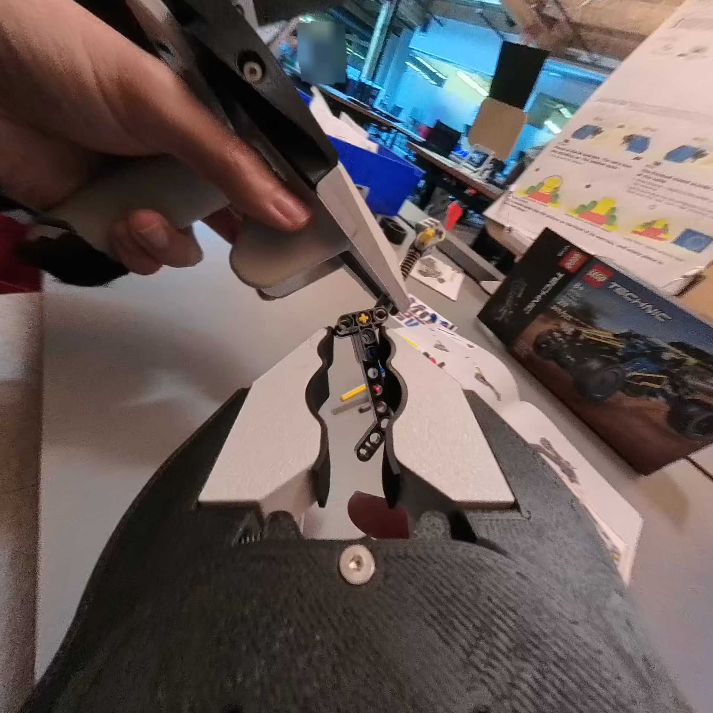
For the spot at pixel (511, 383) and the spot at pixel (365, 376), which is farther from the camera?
the spot at pixel (511, 383)

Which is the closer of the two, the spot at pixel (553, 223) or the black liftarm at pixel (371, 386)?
the black liftarm at pixel (371, 386)

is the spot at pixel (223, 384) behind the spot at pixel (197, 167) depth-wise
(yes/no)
yes

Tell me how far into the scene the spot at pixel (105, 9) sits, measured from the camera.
roughly 105 millimeters

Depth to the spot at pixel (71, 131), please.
roughly 105 millimeters

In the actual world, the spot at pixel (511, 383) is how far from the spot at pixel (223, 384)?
roughly 280 millimeters

